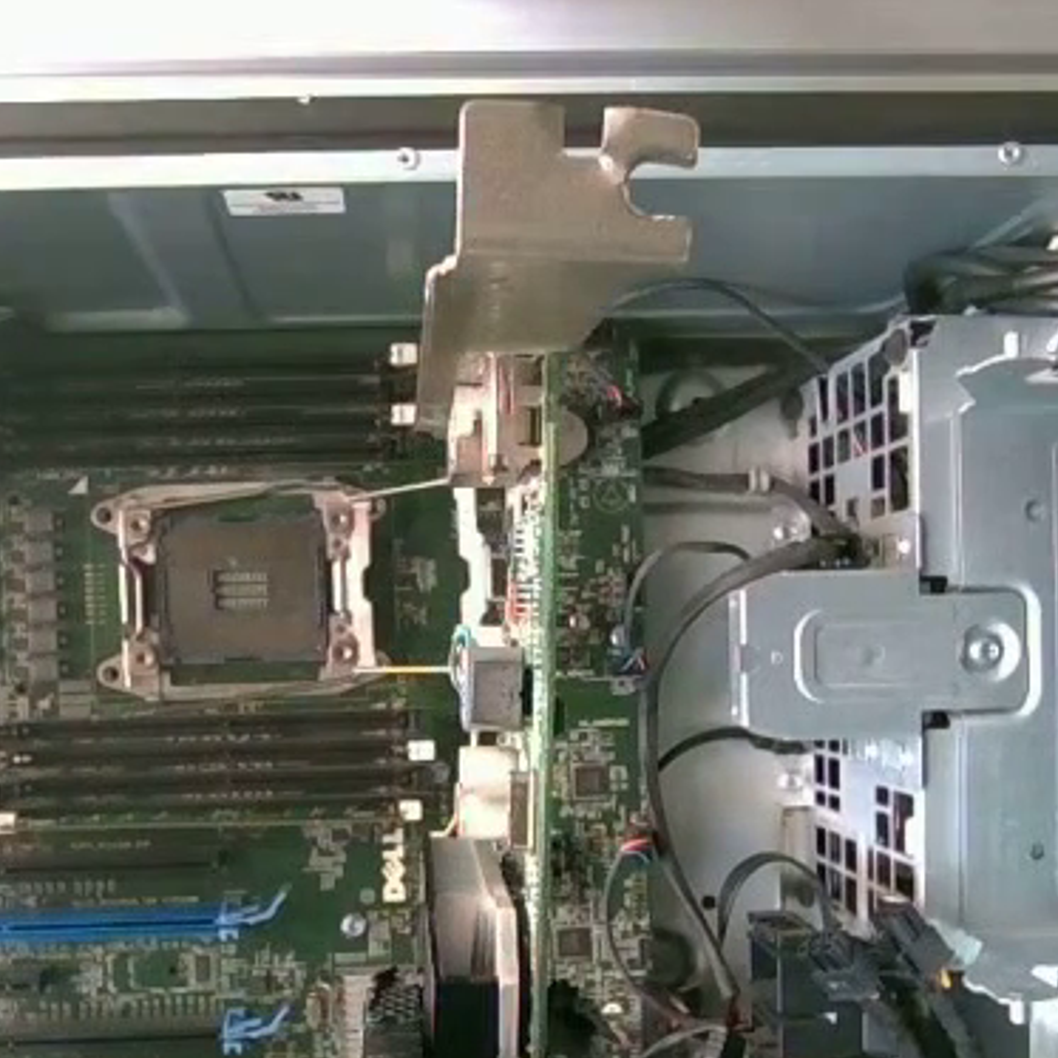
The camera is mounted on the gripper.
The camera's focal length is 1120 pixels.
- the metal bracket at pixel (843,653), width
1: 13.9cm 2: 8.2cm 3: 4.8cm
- 3: 4.8cm
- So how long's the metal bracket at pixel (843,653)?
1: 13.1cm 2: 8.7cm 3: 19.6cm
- 2: 8.7cm
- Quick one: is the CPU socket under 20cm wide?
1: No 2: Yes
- 2: Yes
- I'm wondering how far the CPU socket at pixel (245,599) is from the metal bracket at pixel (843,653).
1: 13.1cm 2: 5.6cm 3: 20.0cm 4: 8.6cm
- 3: 20.0cm
